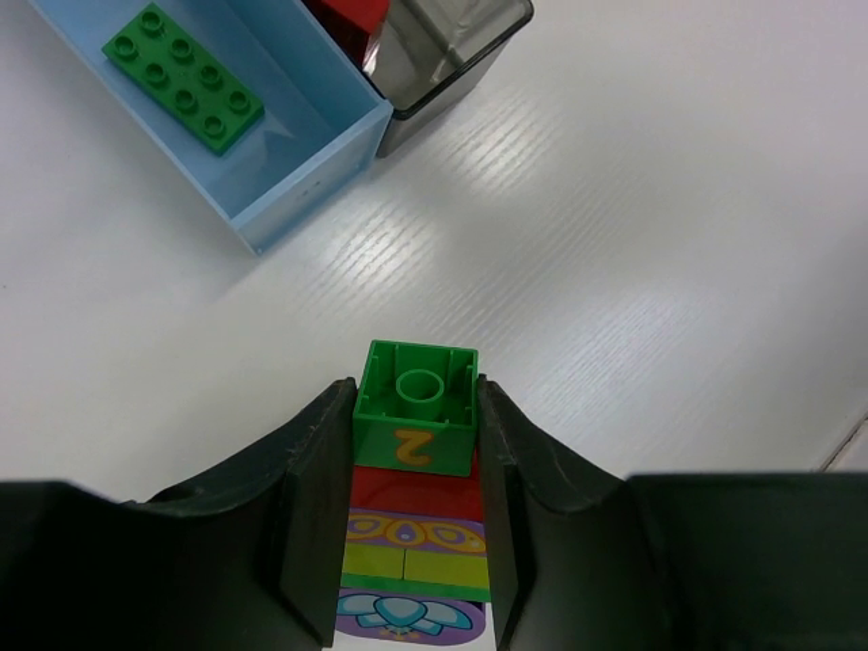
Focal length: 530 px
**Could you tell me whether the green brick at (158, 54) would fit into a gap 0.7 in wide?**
Nope

